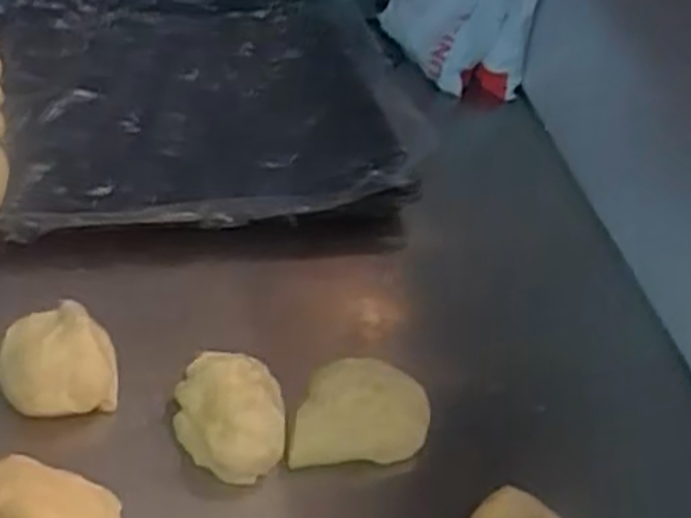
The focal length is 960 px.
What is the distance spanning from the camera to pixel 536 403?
43.14 inches

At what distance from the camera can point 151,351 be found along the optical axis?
933 millimetres

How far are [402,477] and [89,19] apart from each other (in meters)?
1.009

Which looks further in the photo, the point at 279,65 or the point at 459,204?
the point at 279,65

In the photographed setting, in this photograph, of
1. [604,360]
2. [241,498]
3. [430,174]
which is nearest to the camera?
[241,498]

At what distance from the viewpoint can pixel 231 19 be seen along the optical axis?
150.6 cm

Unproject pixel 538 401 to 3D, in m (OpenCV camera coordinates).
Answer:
(0.217, 0.161, 1.096)

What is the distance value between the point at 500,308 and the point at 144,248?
38.5cm

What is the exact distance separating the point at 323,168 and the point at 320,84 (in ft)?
0.613

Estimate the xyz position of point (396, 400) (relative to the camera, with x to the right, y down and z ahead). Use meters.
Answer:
(0.038, 0.107, 0.730)

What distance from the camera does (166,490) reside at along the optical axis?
0.705m

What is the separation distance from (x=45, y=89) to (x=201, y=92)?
0.211 meters

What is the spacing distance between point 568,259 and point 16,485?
0.626m

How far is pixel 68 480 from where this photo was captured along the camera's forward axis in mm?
644

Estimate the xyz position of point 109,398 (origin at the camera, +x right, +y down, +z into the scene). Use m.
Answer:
(-0.180, 0.107, 0.731)

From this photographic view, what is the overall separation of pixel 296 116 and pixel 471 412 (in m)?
0.407

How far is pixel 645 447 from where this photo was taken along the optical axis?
110.7 centimetres

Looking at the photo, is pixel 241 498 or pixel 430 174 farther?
pixel 430 174

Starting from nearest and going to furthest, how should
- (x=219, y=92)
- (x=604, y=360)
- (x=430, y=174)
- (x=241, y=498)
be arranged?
1. (x=241, y=498)
2. (x=430, y=174)
3. (x=604, y=360)
4. (x=219, y=92)

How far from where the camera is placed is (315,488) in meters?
0.714

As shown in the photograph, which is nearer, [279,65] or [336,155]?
[336,155]

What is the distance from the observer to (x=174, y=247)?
928mm

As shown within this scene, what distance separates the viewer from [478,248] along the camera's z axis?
100.3 cm
